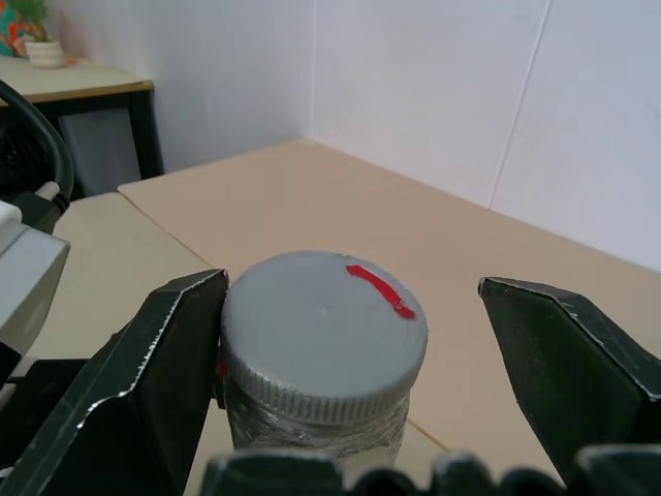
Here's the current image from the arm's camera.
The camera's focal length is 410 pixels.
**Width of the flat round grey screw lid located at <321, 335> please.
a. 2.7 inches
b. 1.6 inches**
b. 1.6 inches

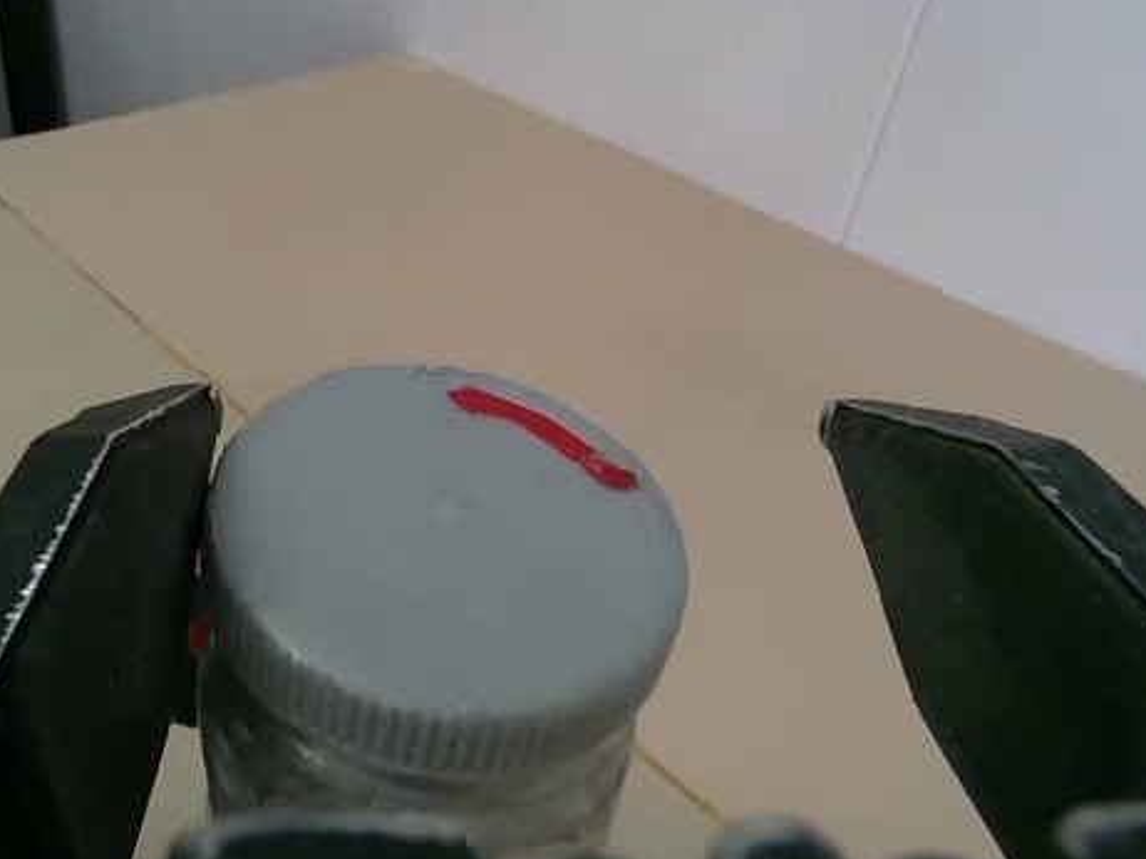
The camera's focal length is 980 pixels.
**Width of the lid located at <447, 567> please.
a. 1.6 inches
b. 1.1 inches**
a. 1.6 inches

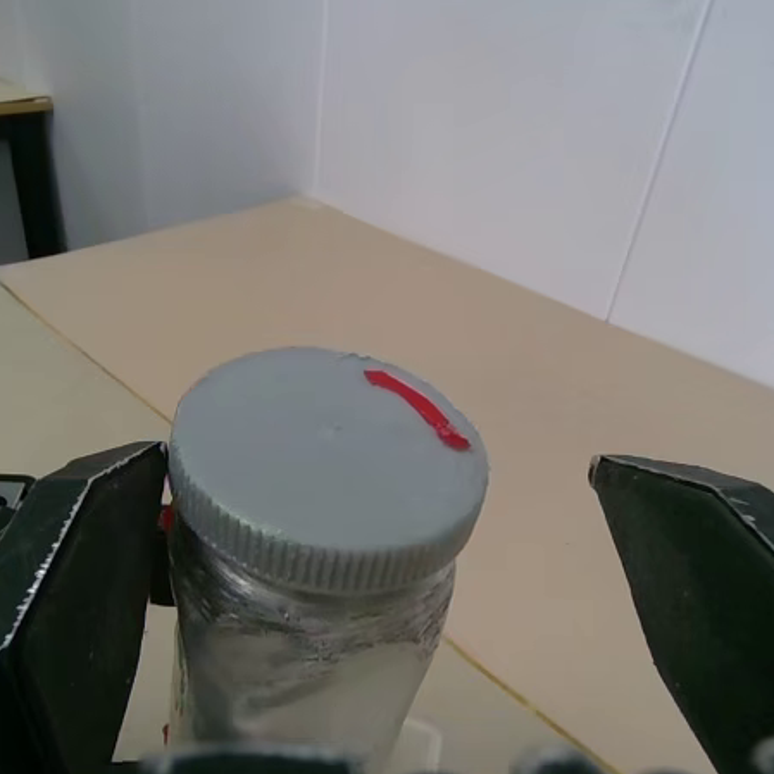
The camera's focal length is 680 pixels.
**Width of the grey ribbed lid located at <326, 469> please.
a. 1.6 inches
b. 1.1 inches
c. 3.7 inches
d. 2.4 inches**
a. 1.6 inches

